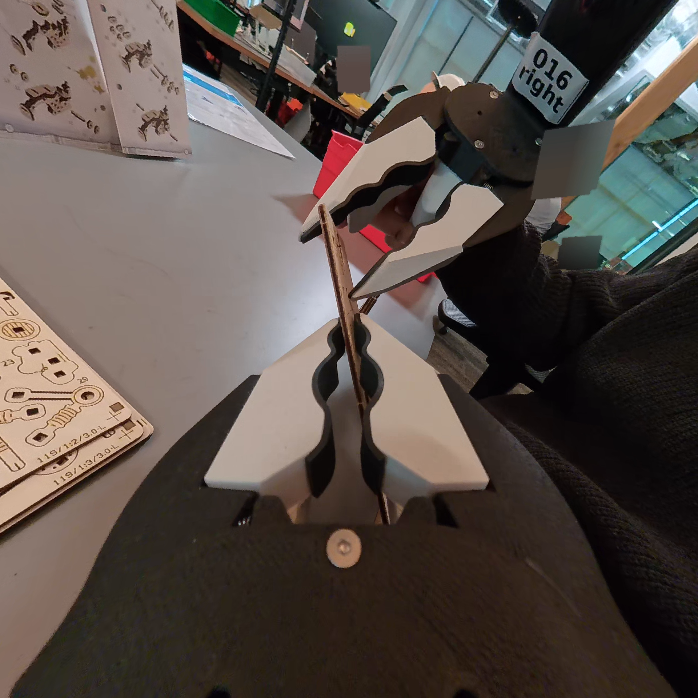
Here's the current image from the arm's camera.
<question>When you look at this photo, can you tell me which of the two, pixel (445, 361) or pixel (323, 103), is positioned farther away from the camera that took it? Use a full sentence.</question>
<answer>In terms of distance to the camera, between pixel (445, 361) and pixel (323, 103) the larger belongs to pixel (323, 103).</answer>
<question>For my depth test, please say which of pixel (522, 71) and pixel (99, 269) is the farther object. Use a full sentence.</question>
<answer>Between pixel (522, 71) and pixel (99, 269), the more distant from the lens is pixel (99, 269).</answer>
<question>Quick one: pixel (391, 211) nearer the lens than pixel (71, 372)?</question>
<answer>No</answer>
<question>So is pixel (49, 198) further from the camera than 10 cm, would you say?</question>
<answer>Yes</answer>
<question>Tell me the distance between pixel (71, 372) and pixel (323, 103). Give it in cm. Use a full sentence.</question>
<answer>Going straight from pixel (71, 372) to pixel (323, 103) covers 429.5 cm.</answer>
